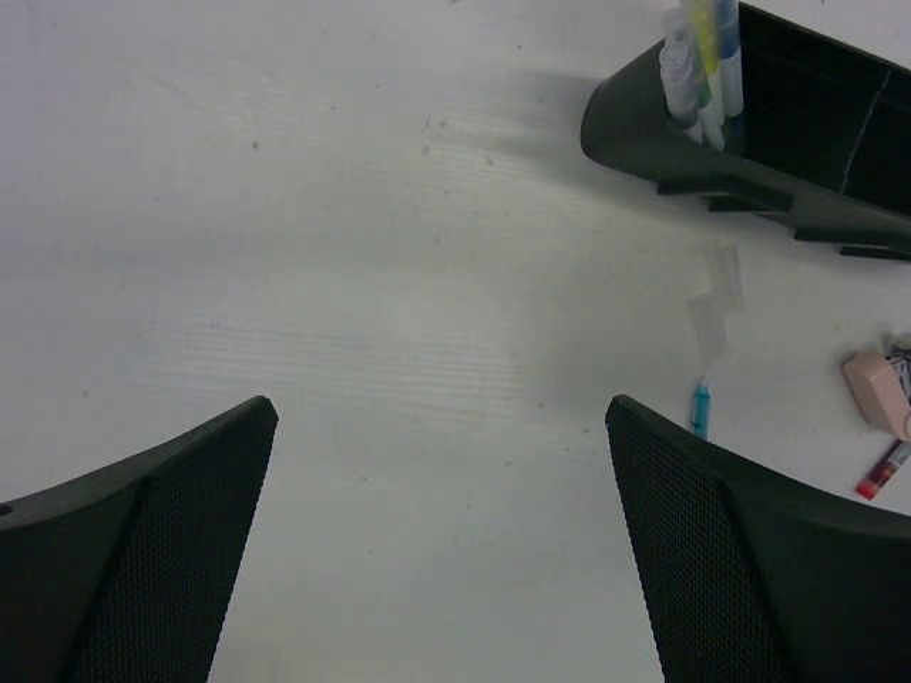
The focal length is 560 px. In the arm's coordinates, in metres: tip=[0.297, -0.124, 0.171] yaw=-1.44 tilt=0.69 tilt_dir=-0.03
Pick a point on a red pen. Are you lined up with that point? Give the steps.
Red pen: pixel (874, 475)
Going straight down, the gripper lands at: (407, 341)
Gap right in the image ≈ 0.309 m
Gap up in the image ≈ -0.096 m
Image right, in the arm's axes = (cos(yaw), sin(yaw)) = (cos(-1.44), sin(-1.44)) = (0.130, -0.991)
Image up, in the arm's axes = (-sin(yaw), cos(yaw)) = (0.991, 0.130)
Move = gap right * image right + gap up * image up = 0.309 * (0.130, -0.991) + (-0.096) * (0.991, 0.130) = (-0.055, -0.319) m
Goal = tip + move = (0.297, -0.124) + (-0.055, -0.319) = (0.242, -0.443) m
Distance to move = sqrt((-0.055)^2 + (-0.319)^2) = 0.324 m
Lined up (within 0.02 m)? 0.324 >= 0.02, so no
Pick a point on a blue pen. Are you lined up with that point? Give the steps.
Blue pen: pixel (701, 397)
Going straight down, the gripper lands at: (407, 341)
Gap right in the image ≈ 0.178 m
Gap up in the image ≈ -0.037 m
Image right, in the arm's axes = (cos(yaw), sin(yaw)) = (cos(-1.44), sin(-1.44)) = (0.130, -0.991)
Image up, in the arm's axes = (-sin(yaw), cos(yaw)) = (0.991, 0.130)
Move = gap right * image right + gap up * image up = 0.178 * (0.130, -0.991) + (-0.037) * (0.991, 0.130) = (-0.014, -0.181) m
Goal = tip + move = (0.297, -0.124) + (-0.014, -0.181) = (0.283, -0.305) m
Distance to move = sqrt((-0.014)^2 + (-0.181)^2) = 0.182 m
Lined up (within 0.02 m)? 0.182 >= 0.02, so no
